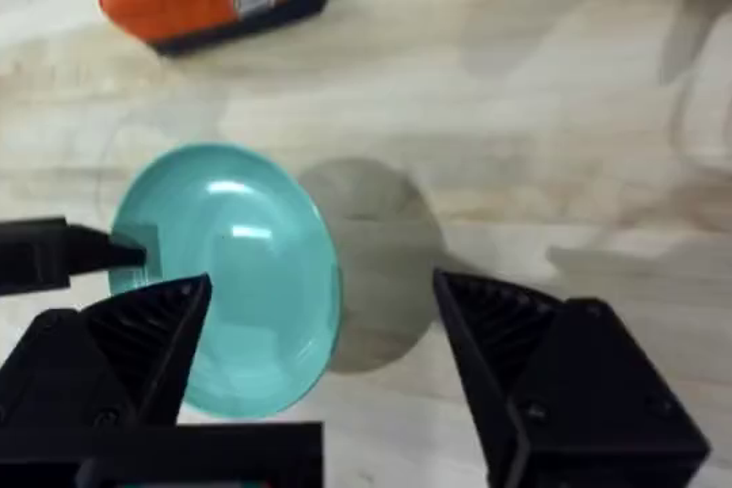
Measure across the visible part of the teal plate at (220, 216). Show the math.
Physical span ≈ 17.0 cm
Edge pixels: (155, 163), (309, 389)
Apparent span = √((309 − 155)² + (389 − 163)²) = 273 px
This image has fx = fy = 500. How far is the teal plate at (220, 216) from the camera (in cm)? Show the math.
Depth = focal length × physical span / apparent span = 500 × 17.0 / 273 = 31.1 cm
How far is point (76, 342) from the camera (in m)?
0.14
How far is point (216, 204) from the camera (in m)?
0.32
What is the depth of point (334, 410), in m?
0.42
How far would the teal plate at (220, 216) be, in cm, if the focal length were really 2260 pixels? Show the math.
Depth = focal length × physical span / apparent span = 2260 × 17.0 / 273 = 140.7 cm
